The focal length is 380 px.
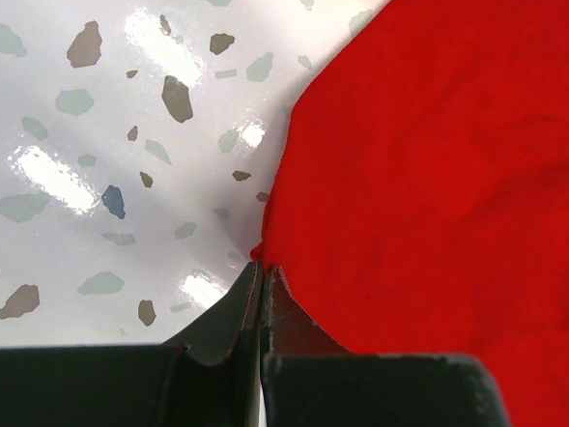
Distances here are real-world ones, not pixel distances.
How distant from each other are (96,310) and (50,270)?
0.028 metres

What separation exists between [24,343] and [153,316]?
0.191 ft

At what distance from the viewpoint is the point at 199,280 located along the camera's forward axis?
0.632 ft

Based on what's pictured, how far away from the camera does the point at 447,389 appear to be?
0.103ft

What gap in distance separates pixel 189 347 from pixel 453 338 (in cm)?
22.0

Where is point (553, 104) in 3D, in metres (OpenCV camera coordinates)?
(0.165, -0.067, 0.227)

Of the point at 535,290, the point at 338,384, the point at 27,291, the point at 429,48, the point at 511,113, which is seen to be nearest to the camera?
the point at 338,384

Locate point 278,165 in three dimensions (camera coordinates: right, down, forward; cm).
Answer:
(-0.3, -2.4, 19.2)

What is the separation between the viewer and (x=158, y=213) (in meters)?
0.181

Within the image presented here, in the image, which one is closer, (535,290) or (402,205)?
(402,205)

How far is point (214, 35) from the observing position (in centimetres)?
17.3

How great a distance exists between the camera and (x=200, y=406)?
0.046 meters

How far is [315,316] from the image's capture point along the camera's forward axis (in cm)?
20.9

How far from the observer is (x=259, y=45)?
0.587 feet

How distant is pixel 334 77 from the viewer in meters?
0.189

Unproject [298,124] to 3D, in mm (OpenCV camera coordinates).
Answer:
(7, -45, 188)

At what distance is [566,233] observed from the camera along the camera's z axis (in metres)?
0.251

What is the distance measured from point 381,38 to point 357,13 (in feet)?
0.056

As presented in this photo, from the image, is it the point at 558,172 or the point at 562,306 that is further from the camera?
the point at 562,306

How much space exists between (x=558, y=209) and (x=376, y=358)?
0.900 feet

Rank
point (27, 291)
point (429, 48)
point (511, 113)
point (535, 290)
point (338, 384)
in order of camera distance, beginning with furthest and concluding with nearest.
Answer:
point (535, 290) → point (511, 113) → point (429, 48) → point (27, 291) → point (338, 384)

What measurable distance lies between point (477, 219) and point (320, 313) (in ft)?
0.371

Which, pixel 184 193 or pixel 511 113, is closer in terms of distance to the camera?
pixel 184 193
